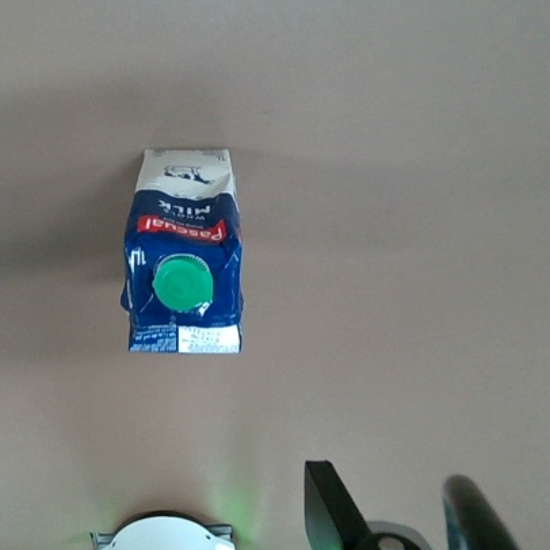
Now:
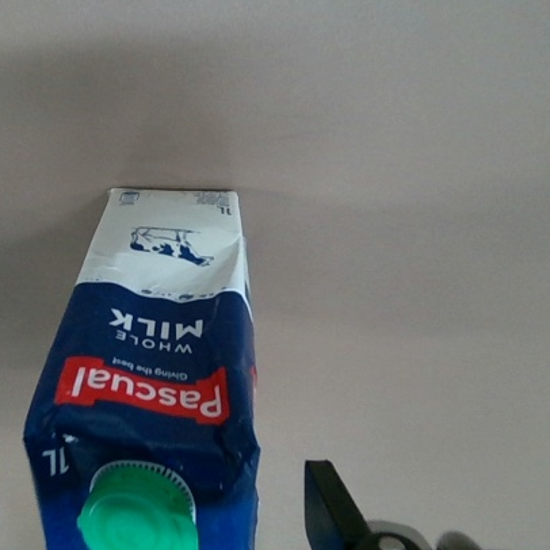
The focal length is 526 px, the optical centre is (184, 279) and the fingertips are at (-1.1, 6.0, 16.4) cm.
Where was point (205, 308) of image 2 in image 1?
[210, 201]
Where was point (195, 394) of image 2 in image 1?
[208, 232]
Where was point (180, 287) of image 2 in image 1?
[196, 194]
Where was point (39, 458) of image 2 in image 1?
[132, 255]
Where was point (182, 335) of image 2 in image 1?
[198, 212]
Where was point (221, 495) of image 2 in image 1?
[223, 268]
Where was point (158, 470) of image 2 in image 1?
[191, 257]
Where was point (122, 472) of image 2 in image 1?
[175, 258]
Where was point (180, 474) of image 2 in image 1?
[203, 259]
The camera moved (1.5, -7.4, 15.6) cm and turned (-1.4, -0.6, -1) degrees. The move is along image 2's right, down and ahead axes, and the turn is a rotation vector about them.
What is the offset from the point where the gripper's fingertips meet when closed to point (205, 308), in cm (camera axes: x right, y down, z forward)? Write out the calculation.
Same point in image 1: (210, 201)
Lens distortion: small
With the camera's turn undone = (210, 201) rotated by (1.4, 0.6, 1) degrees = (217, 188)
Disparity in y = 188 - 308 = -120 px
Pixels from centre = 188 - 279 = -91 px
Depth = (focal length · move down - pixels from centre · move ahead) / disparity = (526 · (-7.4) - (-91) · 15.6) / (-120) = (-3892.4 - (-1419.6)) / (-120) = -2472.8 / (-120) = 20.6 cm
Right of the camera = (x - centre x) · depth / focal length = (205 - 184) · 20.6 / 526 = 0.8 cm
Down from the camera = (y - centre y) · depth / focal length = (308 - 279) · 20.6 / 526 = 1.1 cm
From the fingertips = (right, down, depth) - fingertips = (0.8, 1.1, 20.6) - (-1.1, 6.0, 16.4) = (1.9, -4.9, 4.2) cm
Would closing now pinch that exact spot? no
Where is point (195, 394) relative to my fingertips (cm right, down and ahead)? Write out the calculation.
Same point in image 1: (208, 232)
Lens distortion: small
With the camera's turn undone = (208, 232) rotated by (1.4, 0.6, 1) degrees = (215, 219)
Disparity in y = 219 - 394 = -175 px
Pixels from centre = 219 - 279 = -60 px
Depth = (focal length · move down - pixels from centre · move ahead) / disparity = (526 · (-7.4) - (-60) · 15.6) / (-175) = (-3892.4 - (-936)) / (-175) = -2956.4 / (-175) = 16.9 cm
Right of the camera = (x - centre x) · depth / focal length = (195 - 184) · 16.9 / 526 = 0.4 cm
Down from the camera = (y - centre y) · depth / focal length = (394 - 279) · 16.9 / 526 = 3.7 cm
From the fingertips = (right, down, depth) - fingertips = (0.4, 3.7, 16.9) - (-1.1, 6.0, 16.4) = (1.5, -2.3, 0.5) cm
Would closing now pinch that exact spot? no
